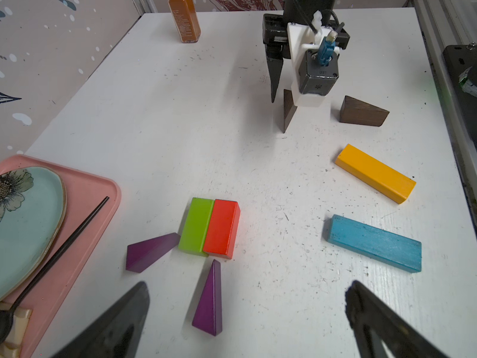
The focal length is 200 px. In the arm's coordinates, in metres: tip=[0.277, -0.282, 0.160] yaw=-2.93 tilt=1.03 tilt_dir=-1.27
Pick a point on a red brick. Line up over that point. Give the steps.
Red brick: at (220, 229)
Spot straight below the gripper: (267, 299)
Error right in the image ≈ -0.048 m
Error up in the image ≈ 0.066 m
Image right, in the arm's axes = (cos(yaw), sin(yaw)) = (cos(-2.93), sin(-2.93)) = (-0.978, -0.210)
Image up, in the arm's axes = (-sin(yaw), cos(yaw)) = (0.210, -0.978)
Move = error right × image right + error up × image up = -0.048 × (-0.978, -0.210) + 0.066 × (0.210, -0.978) = (0.061, -0.054) m
Target = tip + move = (0.277, -0.282) + (0.061, -0.054) = (0.338, -0.336) m
Distance to move = √(0.061² + (-0.054)²) = 0.081 m
Lined up before moving (within 0.02 m)? 0.081 ≥ 0.02, so no
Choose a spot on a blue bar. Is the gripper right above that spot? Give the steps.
Blue bar: at (373, 243)
Spot straight below the gripper: (267, 299)
Error right in the image ≈ 0.120 m
Error up in the image ≈ 0.048 m
Image right, in the arm's axes = (cos(yaw), sin(yaw)) = (cos(-2.93), sin(-2.93)) = (-0.978, -0.210)
Image up, in the arm's axes = (-sin(yaw), cos(yaw)) = (0.210, -0.978)
Move = error right × image right + error up × image up = 0.120 × (-0.978, -0.210) + 0.048 × (0.210, -0.978) = (-0.107, -0.072) m
Target = tip + move = (0.277, -0.282) + (-0.107, -0.072) = (0.170, -0.354) m
Distance to move = √((-0.107)² + (-0.072)²) = 0.129 m
Lined up (within 0.02 m)? 0.129 ≥ 0.02, so no
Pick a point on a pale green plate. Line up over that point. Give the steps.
Pale green plate: at (9, 231)
Spot straight below the gripper: (267, 299)
Error right in the image ≈ -0.365 m
Error up in the image ≈ 0.081 m
Image right, in the arm's axes = (cos(yaw), sin(yaw)) = (cos(-2.93), sin(-2.93)) = (-0.978, -0.210)
Image up, in the arm's axes = (-sin(yaw), cos(yaw)) = (0.210, -0.978)
Move = error right × image right + error up × image up = -0.365 × (-0.978, -0.210) + 0.081 × (0.210, -0.978) = (0.374, -0.003) m
Target = tip + move = (0.277, -0.282) + (0.374, -0.003) = (0.651, -0.285) m
Distance to move = √(0.374² + (-0.003)²) = 0.374 m
Lined up before moving (within 0.02 m)? 0.374 ≥ 0.02, so no
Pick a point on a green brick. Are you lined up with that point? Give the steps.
Green brick: at (196, 226)
Spot straight below the gripper: (267, 299)
Error right in the image ≈ -0.078 m
Error up in the image ≈ 0.070 m
Image right, in the arm's axes = (cos(yaw), sin(yaw)) = (cos(-2.93), sin(-2.93)) = (-0.978, -0.210)
Image up, in the arm's axes = (-sin(yaw), cos(yaw)) = (0.210, -0.978)
Move = error right × image right + error up × image up = -0.078 × (-0.978, -0.210) + 0.070 × (0.210, -0.978) = (0.091, -0.052) m
Target = tip + move = (0.277, -0.282) + (0.091, -0.052) = (0.368, -0.334) m
Distance to move = √(0.091² + (-0.052)²) = 0.105 m
Lined up (within 0.02 m)? 0.105 ≥ 0.02, so no
